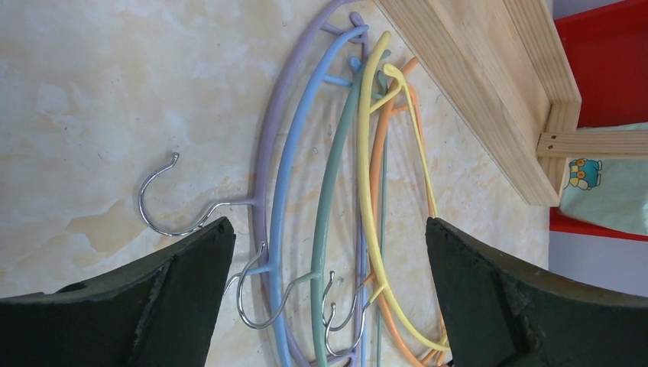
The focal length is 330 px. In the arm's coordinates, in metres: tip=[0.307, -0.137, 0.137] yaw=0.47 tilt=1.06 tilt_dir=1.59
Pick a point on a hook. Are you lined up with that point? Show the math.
Hook: pixel (167, 167)
Where the gripper would land, going straight down: (227, 213)
Gap right in the image ≈ -0.044 m
Gap up in the image ≈ 0.032 m
Image right, in the arm's axes = (cos(yaw), sin(yaw)) = (cos(0.47), sin(0.47)) = (0.892, 0.453)
Image up, in the arm's axes = (-sin(yaw), cos(yaw)) = (-0.453, 0.892)
Move = gap right * image right + gap up * image up = -0.044 * (0.892, 0.453) + 0.032 * (-0.453, 0.892) = (-0.054, 0.009) m
Target = tip + move = (0.307, -0.137) + (-0.054, 0.009) = (0.253, -0.128) m
Distance to move = sqrt((-0.054)^2 + 0.009^2) = 0.055 m
Lined up (within 0.02 m)? 0.055 >= 0.02, so no
